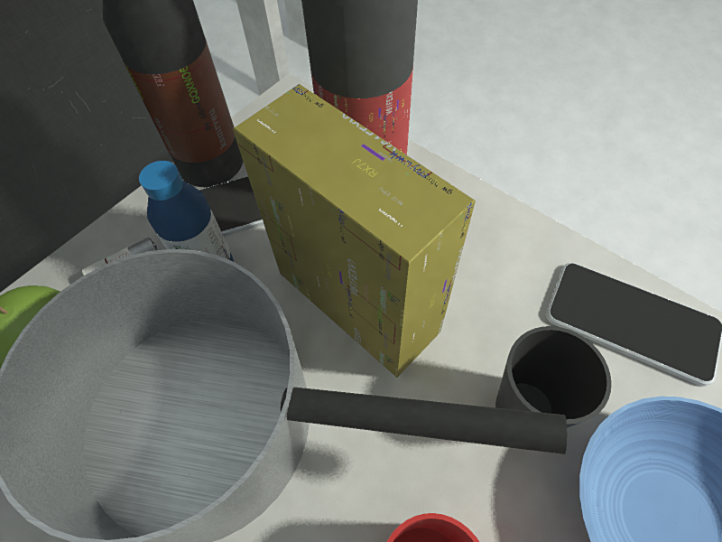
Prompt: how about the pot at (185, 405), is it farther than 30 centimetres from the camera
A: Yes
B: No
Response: A

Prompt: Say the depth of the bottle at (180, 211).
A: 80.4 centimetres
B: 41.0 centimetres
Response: B

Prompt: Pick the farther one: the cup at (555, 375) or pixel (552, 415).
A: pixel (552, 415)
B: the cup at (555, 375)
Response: B

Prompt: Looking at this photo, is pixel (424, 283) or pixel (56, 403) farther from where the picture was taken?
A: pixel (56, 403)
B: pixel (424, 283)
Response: A

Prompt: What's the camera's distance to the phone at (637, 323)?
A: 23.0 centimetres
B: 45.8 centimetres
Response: B

